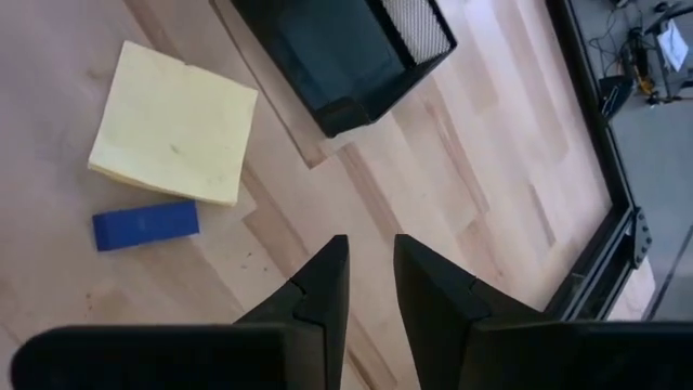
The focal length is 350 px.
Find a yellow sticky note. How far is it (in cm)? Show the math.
Position in the image: (174, 130)
Edge pixels: (159, 190), (196, 68)
Size in the image = sqrt((196 - 159)^2 + (190 - 68)^2) = 127 px
Actual size: about 7.5 cm
Distance from the camera = focal length * actual size / size in the image = 350 * 7.5 / 127 = 20.7 cm
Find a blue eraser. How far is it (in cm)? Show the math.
Position in the image: (135, 226)
Edge pixels: (142, 207), (148, 241)
Size in the image = sqrt((148 - 142)^2 + (241 - 207)^2) = 35 px
Actual size: about 1.8 cm
Distance from the camera = focal length * actual size / size in the image = 350 * 1.8 / 35 = 18.0 cm
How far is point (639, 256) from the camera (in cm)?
46.2
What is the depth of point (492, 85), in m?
0.349
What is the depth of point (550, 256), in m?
0.394
